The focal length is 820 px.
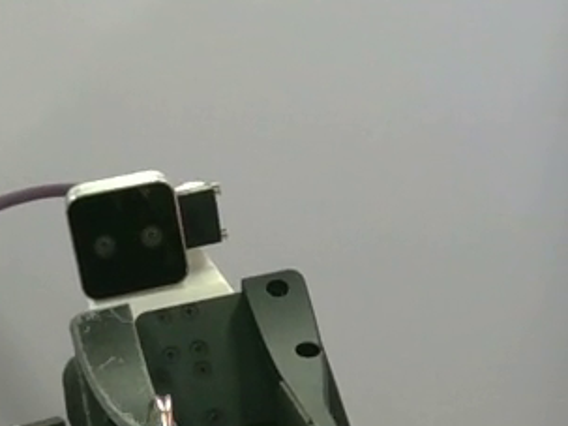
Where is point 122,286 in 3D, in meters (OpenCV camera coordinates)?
(-0.062, 0.028, 0.306)

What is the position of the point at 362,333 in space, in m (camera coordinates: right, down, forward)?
(0.074, 0.117, 0.798)

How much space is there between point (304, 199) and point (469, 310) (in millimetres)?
191

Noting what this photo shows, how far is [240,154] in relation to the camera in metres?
0.81

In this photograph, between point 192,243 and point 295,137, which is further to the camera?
point 295,137

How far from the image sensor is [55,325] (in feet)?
2.53

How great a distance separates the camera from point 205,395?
27.4 centimetres

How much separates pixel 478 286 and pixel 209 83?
1.081 ft

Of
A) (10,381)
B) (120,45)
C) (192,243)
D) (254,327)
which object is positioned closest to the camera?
(254,327)

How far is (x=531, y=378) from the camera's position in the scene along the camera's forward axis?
799 mm

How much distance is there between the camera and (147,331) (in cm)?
28.4

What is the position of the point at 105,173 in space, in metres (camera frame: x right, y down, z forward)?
(-0.177, -0.039, 0.796)

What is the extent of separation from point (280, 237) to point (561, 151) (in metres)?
0.29

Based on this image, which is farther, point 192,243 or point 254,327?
point 192,243

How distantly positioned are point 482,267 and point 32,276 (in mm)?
438

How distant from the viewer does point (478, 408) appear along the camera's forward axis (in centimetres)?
78.8

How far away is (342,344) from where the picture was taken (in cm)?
78.8

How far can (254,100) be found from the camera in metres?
0.82

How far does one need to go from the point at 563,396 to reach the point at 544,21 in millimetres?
372

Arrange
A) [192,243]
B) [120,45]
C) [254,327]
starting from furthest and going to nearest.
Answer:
[120,45]
[192,243]
[254,327]

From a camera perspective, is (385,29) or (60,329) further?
(385,29)

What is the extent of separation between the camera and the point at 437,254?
0.81 meters

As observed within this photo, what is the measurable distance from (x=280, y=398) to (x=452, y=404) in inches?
22.53
